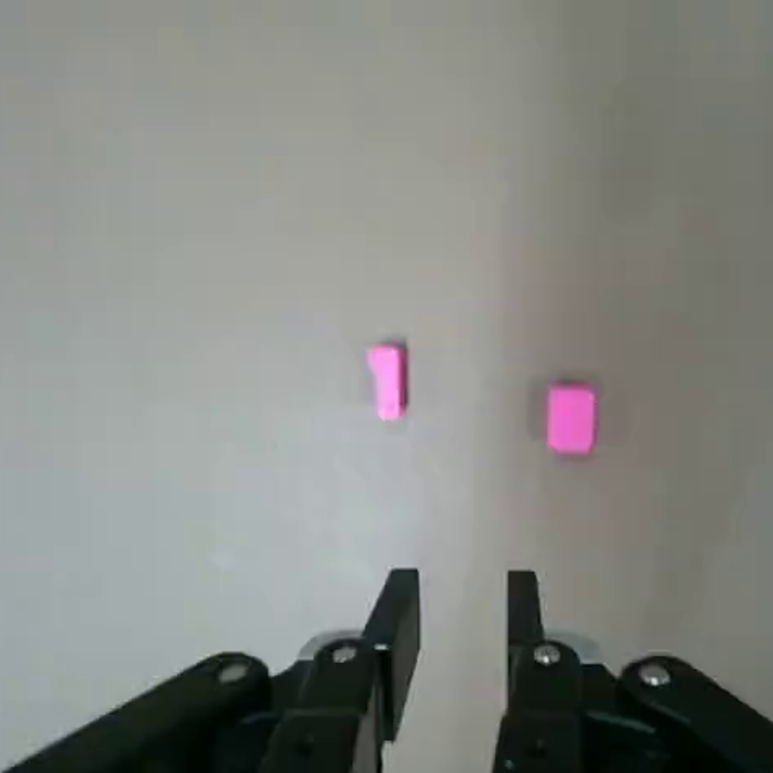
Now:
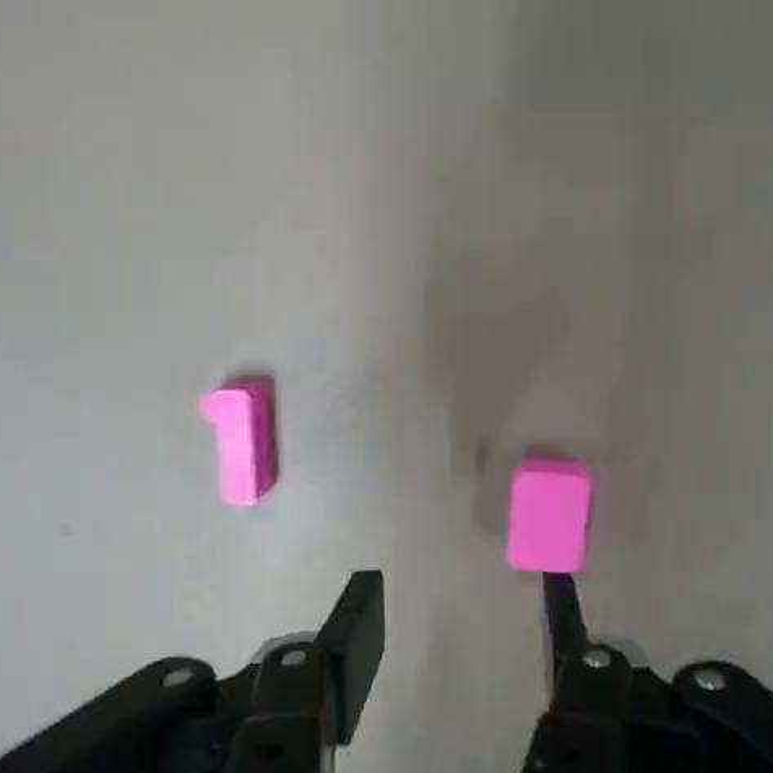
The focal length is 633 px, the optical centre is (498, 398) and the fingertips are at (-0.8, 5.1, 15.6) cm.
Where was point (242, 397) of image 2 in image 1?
[394, 352]
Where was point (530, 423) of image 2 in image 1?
[561, 359]
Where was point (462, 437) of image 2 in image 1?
[519, 375]
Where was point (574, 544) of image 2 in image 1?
[587, 434]
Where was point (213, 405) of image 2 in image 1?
[376, 359]
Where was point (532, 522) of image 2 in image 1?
[562, 421]
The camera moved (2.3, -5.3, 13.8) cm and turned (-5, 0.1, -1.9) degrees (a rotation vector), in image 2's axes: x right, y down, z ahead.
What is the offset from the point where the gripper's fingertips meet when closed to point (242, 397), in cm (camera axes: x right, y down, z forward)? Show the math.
Same point in image 1: (394, 352)
Lens distortion: small
Without the rotation = (394, 352) rotated by (5, -0.1, 1.9) degrees = (394, 292)
Parallax in x = 394 − 242 = 152 px
Pixels from centre = 394 − 498 = -104 px
Depth = (focal length × move right − pixels from centre × move ahead) / parallax = (633 × 2.3 − (-104) × 13.8) / 152 = (1455.9 − (-1435.2)) / 152 = 2891.1 / 152 = 19.0 cm
Right of the camera = (x − centre x) × depth / focal length = (242 − 498) × 19.0 / 633 = -7.7 cm
Down from the camera = (y − centre y) × depth / focal length = (397 − 398) × 19.0 / 633 = 0.0 cm
From the fingertips = (right, down, depth) − fingertips = (-7.7, 0.0, 19.0) − (-0.8, 5.1, 15.6) = (-6.9, -5.1, 3.4) cm
Between the fingers? no
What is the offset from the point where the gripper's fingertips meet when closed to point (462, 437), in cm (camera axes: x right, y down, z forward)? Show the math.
Same point in image 1: (519, 375)
Lens distortion: small
Without the rotation = (519, 375) rotated by (5, -0.1, 1.9) degrees = (520, 320)
Parallax in y = 320 − 437 = -117 px
Pixels from centre = 320 − 398 = -78 px
Depth = (focal length × move down − pixels from centre × move ahead) / parallax = (633 × (-5.3) − (-78) × 13.8) / (-117) = (-3354.9 − (-1076.4)) / (-117) = -2278.5 / (-117) = 19.5 cm
Right of the camera = (x − centre x) × depth / focal length = (462 − 498) × 19.5 / 633 = -1.1 cm
Down from the camera = (y − centre y) × depth / focal length = (437 − 398) × 19.5 / 633 = 1.2 cm
From the fingertips = (right, down, depth) − fingertips = (-1.1, 1.2, 19.5) − (-0.8, 5.1, 15.6) = (-0.3, -3.9, 3.9) cm
Between the fingers? no
